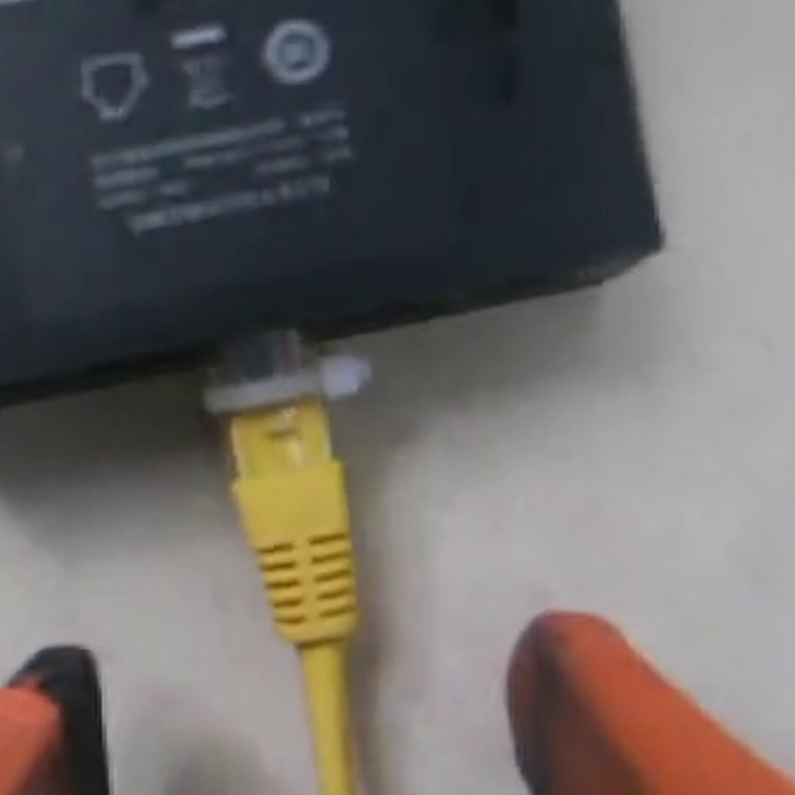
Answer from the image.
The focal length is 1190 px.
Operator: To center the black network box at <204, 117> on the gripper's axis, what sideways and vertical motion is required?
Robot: Left 1.1 cm / up 6.0 cm
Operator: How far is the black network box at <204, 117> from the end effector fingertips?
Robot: Roughly 6.2 cm
